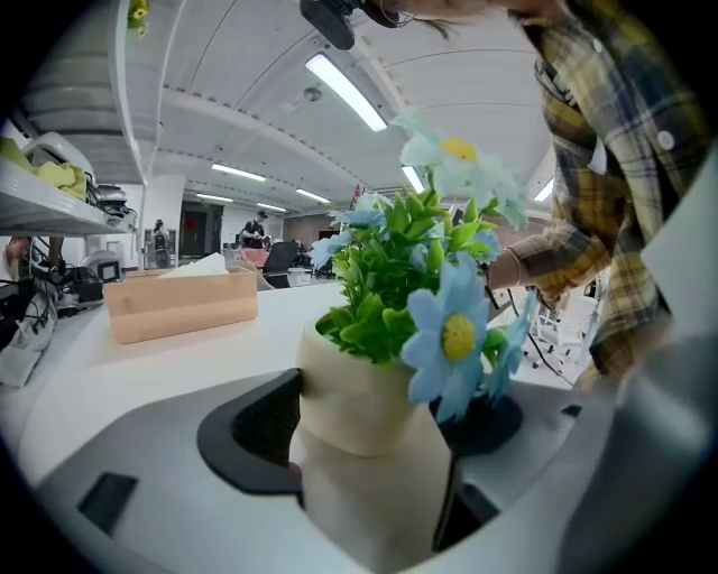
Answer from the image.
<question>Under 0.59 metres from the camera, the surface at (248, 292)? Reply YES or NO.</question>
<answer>YES</answer>
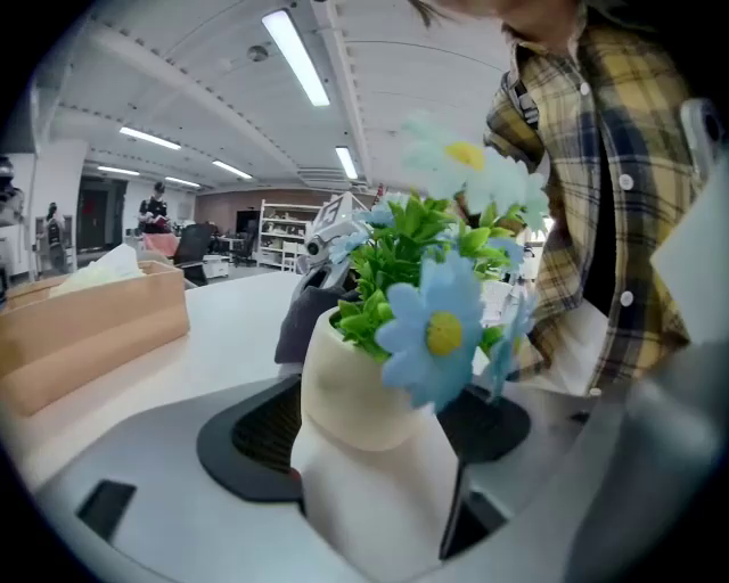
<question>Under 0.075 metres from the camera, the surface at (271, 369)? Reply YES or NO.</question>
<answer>NO</answer>
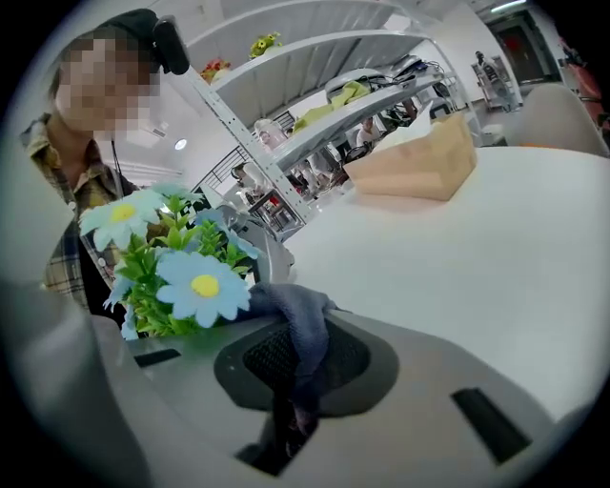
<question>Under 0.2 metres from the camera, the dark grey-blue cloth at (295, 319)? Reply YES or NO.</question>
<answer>YES</answer>
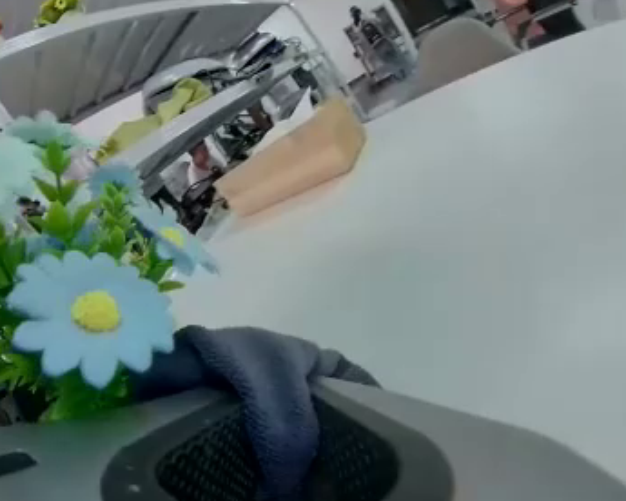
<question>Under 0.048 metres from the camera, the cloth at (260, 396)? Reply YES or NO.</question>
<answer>NO</answer>
